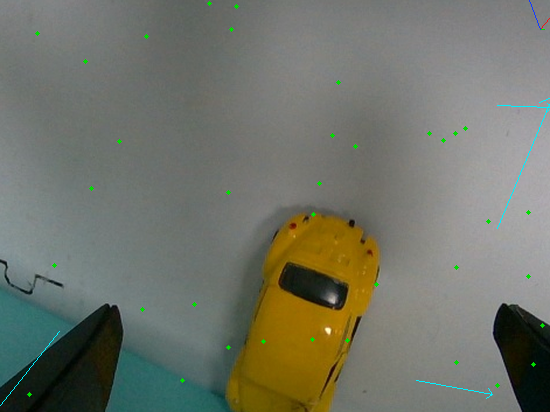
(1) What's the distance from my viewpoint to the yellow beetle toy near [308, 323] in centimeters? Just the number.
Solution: 16.9
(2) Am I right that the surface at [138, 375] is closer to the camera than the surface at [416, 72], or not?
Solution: No
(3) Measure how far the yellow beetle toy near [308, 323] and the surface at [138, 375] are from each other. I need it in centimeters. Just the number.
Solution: 10.7
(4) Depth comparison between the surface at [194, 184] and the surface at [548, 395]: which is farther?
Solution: surface at [194, 184]
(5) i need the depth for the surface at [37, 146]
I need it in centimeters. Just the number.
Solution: 22.9
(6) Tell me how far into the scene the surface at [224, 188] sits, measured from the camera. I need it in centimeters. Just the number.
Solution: 20.8
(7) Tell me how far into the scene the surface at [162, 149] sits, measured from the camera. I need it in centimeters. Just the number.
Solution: 21.2
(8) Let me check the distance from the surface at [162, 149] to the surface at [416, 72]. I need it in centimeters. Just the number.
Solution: 11.3
